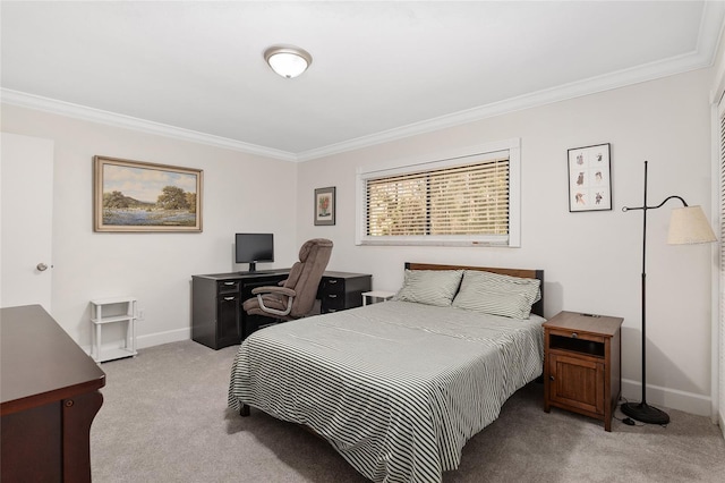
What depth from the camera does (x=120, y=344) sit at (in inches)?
161

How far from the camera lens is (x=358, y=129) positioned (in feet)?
14.9

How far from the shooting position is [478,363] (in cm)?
210

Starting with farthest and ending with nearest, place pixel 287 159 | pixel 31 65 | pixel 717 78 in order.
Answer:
pixel 287 159 > pixel 31 65 > pixel 717 78

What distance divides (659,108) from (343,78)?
2.45 m

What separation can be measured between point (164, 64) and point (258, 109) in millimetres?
1081

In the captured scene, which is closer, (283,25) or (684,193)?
(283,25)

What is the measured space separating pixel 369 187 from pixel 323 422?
3.46m

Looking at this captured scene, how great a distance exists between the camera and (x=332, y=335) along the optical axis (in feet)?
8.35

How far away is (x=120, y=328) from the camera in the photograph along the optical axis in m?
4.10

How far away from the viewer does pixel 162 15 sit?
2.22 meters

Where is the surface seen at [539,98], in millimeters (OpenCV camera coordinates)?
(1599, -1292, 3365)

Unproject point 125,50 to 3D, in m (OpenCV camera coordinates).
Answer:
(-1.67, -1.34, 2.63)

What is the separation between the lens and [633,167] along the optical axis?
9.63 ft

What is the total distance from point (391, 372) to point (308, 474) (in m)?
0.74

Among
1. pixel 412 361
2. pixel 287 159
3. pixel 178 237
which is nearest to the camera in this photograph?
pixel 412 361

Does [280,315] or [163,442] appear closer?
[163,442]

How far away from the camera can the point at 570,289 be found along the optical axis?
3234 mm

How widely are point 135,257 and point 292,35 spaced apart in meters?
3.15

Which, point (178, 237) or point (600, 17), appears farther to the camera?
point (178, 237)

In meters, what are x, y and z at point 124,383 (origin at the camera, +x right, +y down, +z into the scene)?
(-2.07, 1.23, 3.23)

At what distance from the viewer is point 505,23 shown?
7.54 feet

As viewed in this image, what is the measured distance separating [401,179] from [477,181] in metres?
1.02
